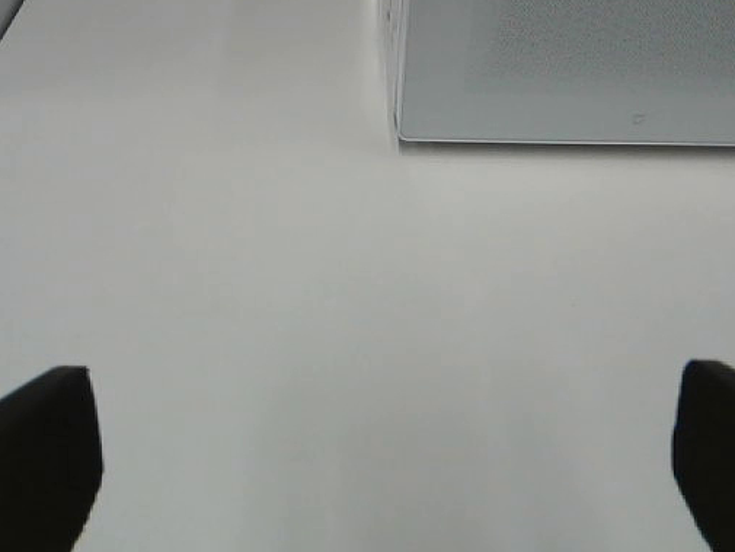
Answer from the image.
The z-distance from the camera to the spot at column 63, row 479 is 11 centimeters.
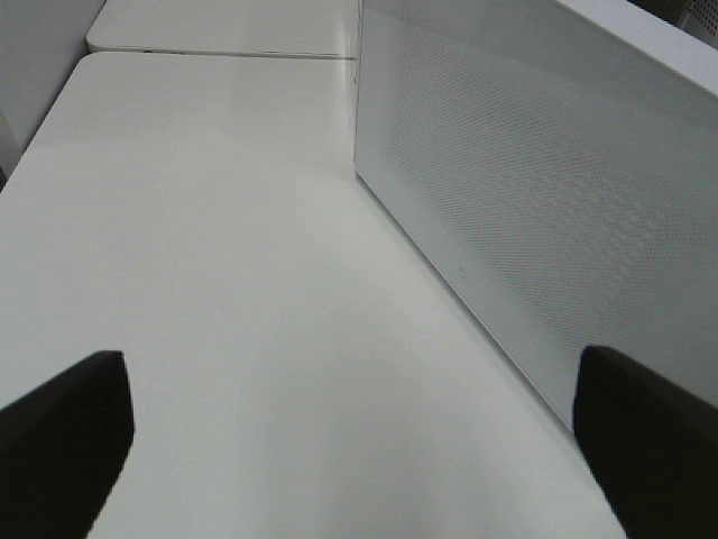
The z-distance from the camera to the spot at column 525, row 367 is 40 centimeters.
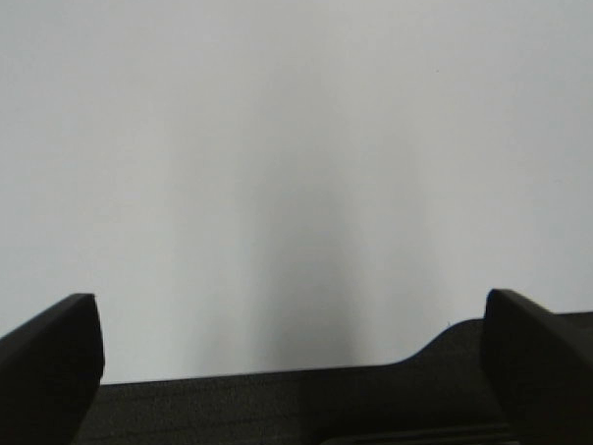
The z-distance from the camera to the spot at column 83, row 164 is 32 centimeters.
